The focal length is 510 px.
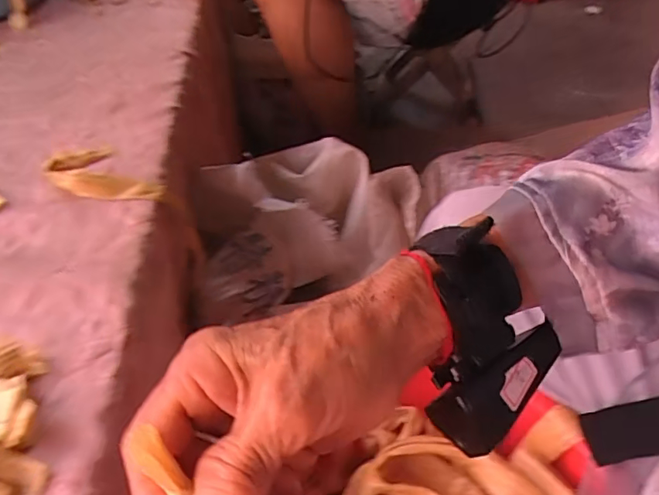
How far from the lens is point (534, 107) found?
3.859ft

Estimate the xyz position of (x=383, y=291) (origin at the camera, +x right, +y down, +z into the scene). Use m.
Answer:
(0.021, 0.017, 0.202)

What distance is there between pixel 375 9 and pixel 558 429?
662 mm

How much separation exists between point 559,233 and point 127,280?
0.998 ft

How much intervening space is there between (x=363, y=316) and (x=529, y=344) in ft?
0.33

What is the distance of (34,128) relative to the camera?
0.55m

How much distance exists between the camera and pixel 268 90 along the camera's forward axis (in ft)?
3.30

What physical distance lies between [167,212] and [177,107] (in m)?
0.16

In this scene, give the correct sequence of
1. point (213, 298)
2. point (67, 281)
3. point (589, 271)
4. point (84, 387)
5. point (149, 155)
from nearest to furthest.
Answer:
point (589, 271), point (84, 387), point (67, 281), point (149, 155), point (213, 298)

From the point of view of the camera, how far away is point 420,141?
3.955 feet

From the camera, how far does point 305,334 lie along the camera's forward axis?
185 mm

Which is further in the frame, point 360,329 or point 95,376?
point 95,376

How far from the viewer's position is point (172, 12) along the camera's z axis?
0.75 m

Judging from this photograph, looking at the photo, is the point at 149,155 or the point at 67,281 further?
the point at 149,155

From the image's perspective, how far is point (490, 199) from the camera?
422mm

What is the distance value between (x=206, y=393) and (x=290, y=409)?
0.04 metres

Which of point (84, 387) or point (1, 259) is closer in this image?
point (84, 387)

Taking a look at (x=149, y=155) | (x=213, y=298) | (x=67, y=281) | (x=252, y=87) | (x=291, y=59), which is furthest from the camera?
(x=252, y=87)

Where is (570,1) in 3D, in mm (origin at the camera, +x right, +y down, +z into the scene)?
(760, -775, 1617)

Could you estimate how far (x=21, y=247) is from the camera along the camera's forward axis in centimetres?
42.2

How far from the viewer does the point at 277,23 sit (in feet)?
2.67

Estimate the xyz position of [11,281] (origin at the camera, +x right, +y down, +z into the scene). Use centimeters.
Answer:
(-24.2, 2.6, 38.9)

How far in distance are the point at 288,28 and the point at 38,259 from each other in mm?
560
